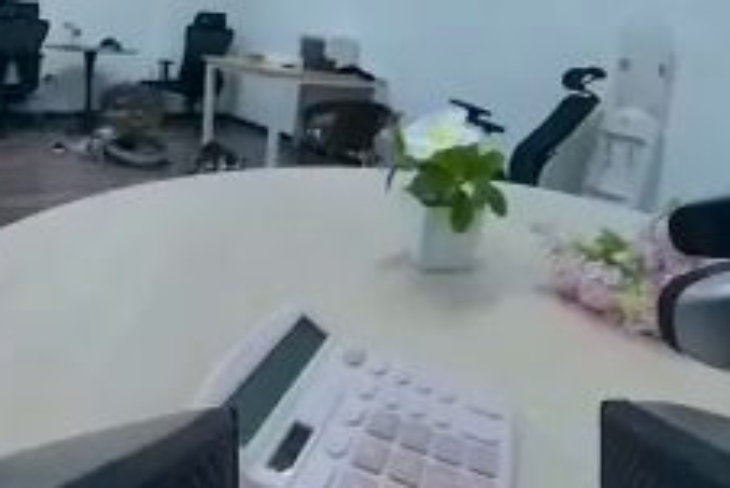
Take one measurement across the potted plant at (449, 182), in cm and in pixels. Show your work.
Actual size: about 15.0 cm
Edge pixels: (430, 117), (473, 263)
Size in the image = sqrt((473 - 430)^2 + (263 - 117)^2) = 152 px
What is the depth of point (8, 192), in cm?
235.1
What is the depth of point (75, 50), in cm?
369.1
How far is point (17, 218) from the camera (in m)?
2.097
